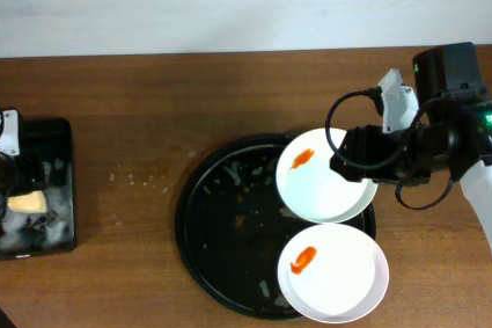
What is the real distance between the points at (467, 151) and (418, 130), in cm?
11.9
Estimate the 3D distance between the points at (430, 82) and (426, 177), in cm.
14.7
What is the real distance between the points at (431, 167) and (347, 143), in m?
0.120
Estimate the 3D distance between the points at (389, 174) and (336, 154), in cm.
9.0
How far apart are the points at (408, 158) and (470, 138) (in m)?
0.131
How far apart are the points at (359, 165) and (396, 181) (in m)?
0.050
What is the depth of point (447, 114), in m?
0.508
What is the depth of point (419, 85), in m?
0.573
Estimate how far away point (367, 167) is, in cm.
62.6
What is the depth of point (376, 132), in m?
0.636
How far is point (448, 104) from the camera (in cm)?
53.3
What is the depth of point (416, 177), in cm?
65.9
